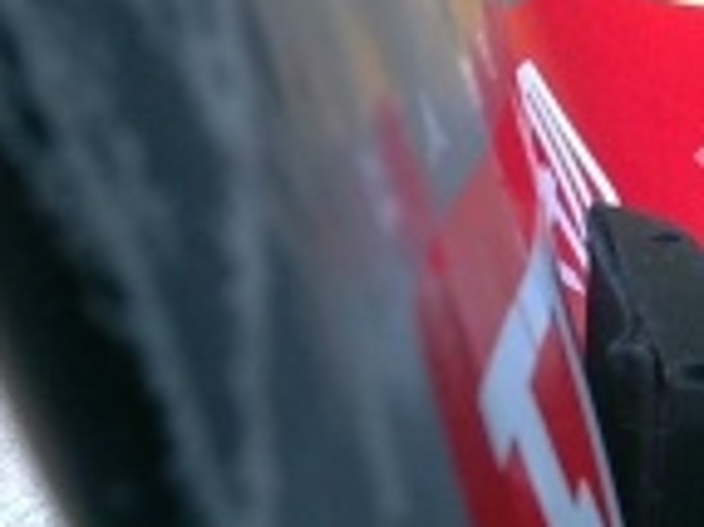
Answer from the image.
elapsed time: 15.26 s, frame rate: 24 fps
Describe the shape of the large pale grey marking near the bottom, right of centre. It is an angular, bent band with sharp corners, like a zigzag.
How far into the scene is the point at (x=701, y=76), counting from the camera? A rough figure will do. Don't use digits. Nineteen centimetres
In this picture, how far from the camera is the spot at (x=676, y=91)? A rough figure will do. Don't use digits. Eighteen centimetres
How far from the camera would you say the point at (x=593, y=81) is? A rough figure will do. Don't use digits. Eighteen centimetres
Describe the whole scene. A blurry close-up shows a dark, glossy surface with pale streaks filling the left and middle. Beside it is a red area with white and pale grey markings, and a black object sits at the right edge. A small light patch shows in the bottom left corner.
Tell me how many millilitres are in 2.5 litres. There are 2,500 millilitres in 2.5 litres.
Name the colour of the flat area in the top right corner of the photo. Bright red.
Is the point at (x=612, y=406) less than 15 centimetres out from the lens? Yes
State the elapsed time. 15.26 s
